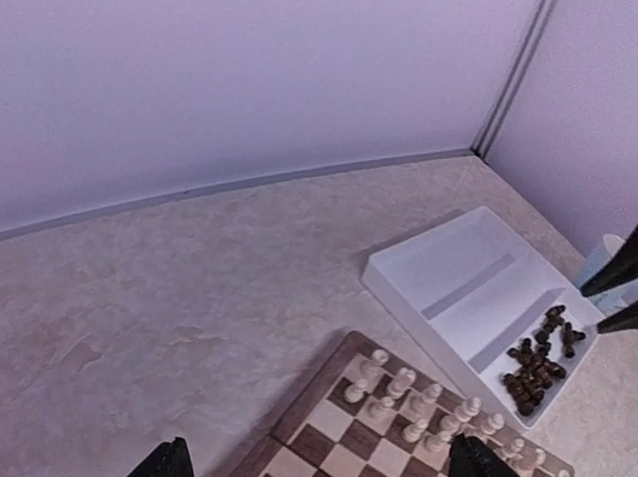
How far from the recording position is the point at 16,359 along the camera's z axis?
327mm

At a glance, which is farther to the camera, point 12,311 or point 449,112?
point 449,112

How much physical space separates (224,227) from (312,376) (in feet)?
0.736

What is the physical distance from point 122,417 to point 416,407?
10.44 inches

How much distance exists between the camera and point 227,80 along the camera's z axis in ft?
1.641

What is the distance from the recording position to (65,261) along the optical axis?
16.77 inches

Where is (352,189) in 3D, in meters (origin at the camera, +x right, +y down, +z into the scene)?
(0.051, -0.074, 0.643)

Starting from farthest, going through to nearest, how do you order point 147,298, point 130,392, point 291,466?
point 147,298, point 130,392, point 291,466

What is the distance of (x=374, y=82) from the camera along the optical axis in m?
0.630

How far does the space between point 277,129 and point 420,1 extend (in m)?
0.290

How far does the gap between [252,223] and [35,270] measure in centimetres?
27.6

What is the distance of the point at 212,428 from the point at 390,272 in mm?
288

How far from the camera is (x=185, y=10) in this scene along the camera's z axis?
40.7 cm

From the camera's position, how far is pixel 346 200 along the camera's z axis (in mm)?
620

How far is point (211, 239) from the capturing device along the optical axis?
1.652 ft

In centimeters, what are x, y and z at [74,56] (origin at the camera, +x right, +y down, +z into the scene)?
(-25.9, -19.6, 37.3)

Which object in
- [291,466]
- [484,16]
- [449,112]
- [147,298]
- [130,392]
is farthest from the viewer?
[449,112]

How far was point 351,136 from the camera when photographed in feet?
2.264

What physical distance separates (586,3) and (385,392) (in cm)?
76.3

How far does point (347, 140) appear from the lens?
2.268ft

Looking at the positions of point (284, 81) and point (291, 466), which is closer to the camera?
point (291, 466)

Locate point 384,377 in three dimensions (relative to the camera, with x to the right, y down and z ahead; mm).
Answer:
(62, 132, 389)

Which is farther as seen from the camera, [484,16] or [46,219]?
[484,16]
